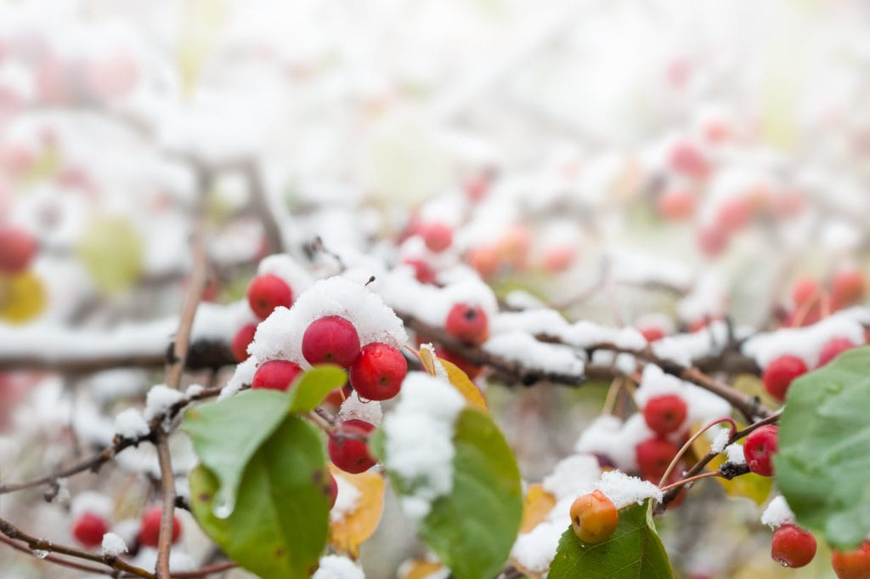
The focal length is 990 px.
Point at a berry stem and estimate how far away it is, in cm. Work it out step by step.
Location: (693, 439)
Edges: (658, 481), (730, 417)
Span in the image = √((730 - 658)² + (481 - 417)²) = 96 px
True span ≈ 2.0 cm
Distance from the camera = focal length · true span / span in the image = 990 · 2.0 / 96 = 20.6 cm
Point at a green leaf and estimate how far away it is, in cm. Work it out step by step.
Location: (234, 434)
Edges: (210, 469), (264, 389)
Span in the image = √((264 - 210)² + (469 - 389)²) = 97 px
True span ≈ 1.6 cm
Distance from the camera = focal length · true span / span in the image = 990 · 1.6 / 97 = 16.3 cm
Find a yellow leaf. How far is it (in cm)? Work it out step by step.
Location: (359, 516)
Edges: (347, 553), (370, 473)
Span in the image = √((370 - 347)² + (553 - 473)²) = 83 px
True span ≈ 2.1 cm
Distance from the camera = focal length · true span / span in the image = 990 · 2.1 / 83 = 25.0 cm
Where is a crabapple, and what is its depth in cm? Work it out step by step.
Location: (378, 371)
Edges: (360, 395), (395, 349)
Span in the image = √((395 - 360)² + (395 - 349)²) = 58 px
True span ≈ 1.1 cm
Distance from the camera = focal length · true span / span in the image = 990 · 1.1 / 58 = 18.8 cm
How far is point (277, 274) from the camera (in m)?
0.251
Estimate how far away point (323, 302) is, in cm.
19.7
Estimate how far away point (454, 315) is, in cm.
26.7
